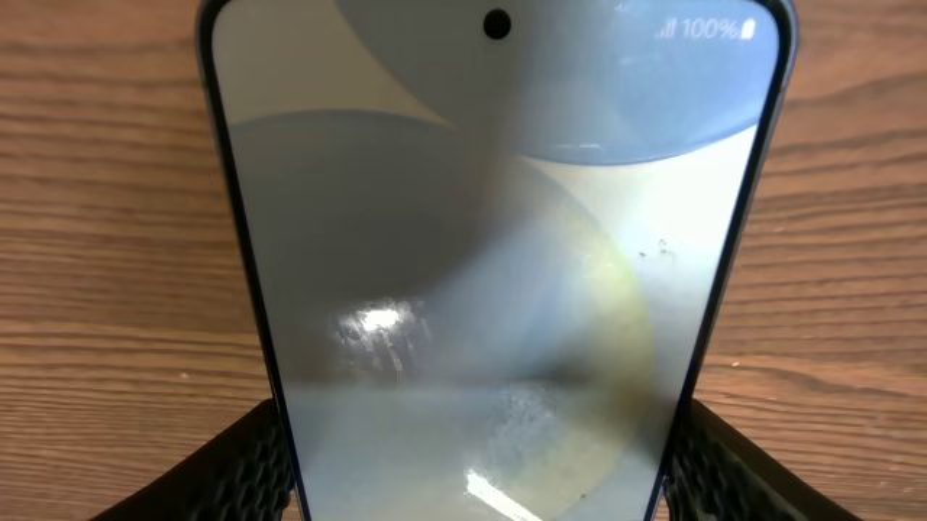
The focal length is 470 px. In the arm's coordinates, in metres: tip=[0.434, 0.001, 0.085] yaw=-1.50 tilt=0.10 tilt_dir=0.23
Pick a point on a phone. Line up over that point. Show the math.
Phone: at (493, 248)
Spot straight below the gripper: (460, 427)
Offset right in the picture ≈ 0.004 m
Offset up in the picture ≈ 0.043 m
Picture right, in the arm's axes = (cos(yaw), sin(yaw)) = (cos(-1.50), sin(-1.50)) = (0.071, -0.997)
Picture up, in the arm's axes = (-sin(yaw), cos(yaw)) = (0.997, 0.071)
Move = offset right × picture right + offset up × picture up = 0.004 × (0.071, -0.997) + 0.043 × (0.997, 0.071) = (0.043, -0.001) m
New position = tip + move = (0.434, 0.001) + (0.043, -0.001) = (0.477, 0.000) m
Distance to move = √(0.043² + (-0.001)²) = 0.043 m
Lined up to begin with (within 0.02 m)? 0.043 ≥ 0.02, so no
